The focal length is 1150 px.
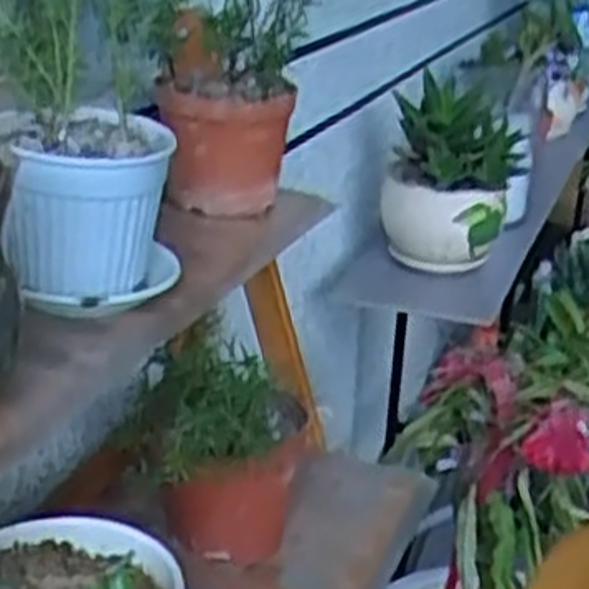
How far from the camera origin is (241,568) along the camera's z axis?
0.81 meters

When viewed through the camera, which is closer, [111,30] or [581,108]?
[111,30]

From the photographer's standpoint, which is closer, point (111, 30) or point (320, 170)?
point (111, 30)

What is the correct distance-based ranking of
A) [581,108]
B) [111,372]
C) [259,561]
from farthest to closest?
[581,108]
[259,561]
[111,372]

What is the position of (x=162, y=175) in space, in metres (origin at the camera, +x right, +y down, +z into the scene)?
(-0.072, -0.065, 0.633)

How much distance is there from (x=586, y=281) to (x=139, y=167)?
1092 millimetres

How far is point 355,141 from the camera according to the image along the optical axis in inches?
55.47

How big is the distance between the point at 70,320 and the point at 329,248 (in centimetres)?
77.6

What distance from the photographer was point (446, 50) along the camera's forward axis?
1.80m

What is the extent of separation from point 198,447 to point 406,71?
981 mm

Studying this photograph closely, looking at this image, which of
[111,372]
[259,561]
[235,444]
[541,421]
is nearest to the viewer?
[111,372]

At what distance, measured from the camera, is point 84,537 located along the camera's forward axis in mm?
642

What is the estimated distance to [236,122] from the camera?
789 millimetres

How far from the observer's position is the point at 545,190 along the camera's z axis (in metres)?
1.61

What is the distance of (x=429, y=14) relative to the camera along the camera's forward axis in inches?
66.89

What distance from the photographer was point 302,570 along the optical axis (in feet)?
2.72

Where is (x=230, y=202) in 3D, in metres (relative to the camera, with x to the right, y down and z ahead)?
(-0.045, -0.064, 0.812)

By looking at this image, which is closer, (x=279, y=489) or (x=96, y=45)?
(x=96, y=45)

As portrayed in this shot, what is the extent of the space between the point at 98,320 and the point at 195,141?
206 mm

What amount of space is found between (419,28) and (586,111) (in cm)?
49.0

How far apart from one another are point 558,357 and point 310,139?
36.6 cm

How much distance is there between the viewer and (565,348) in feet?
4.23

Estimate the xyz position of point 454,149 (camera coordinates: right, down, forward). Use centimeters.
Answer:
(18.0, -16.2, 131.2)
